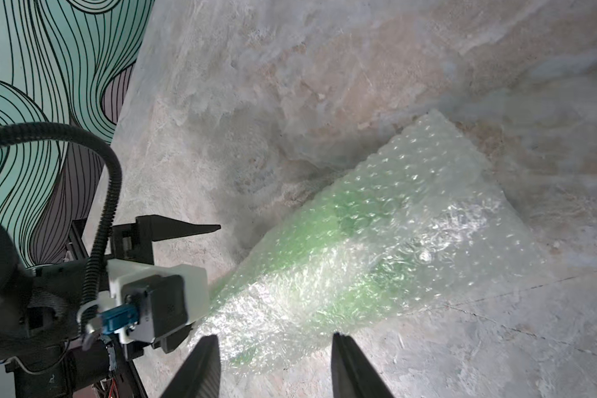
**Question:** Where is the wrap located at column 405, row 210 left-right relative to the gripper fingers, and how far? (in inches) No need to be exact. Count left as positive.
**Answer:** -3

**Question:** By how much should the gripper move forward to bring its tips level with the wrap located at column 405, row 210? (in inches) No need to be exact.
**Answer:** 4

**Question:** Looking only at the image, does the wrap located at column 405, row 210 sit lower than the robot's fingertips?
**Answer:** no

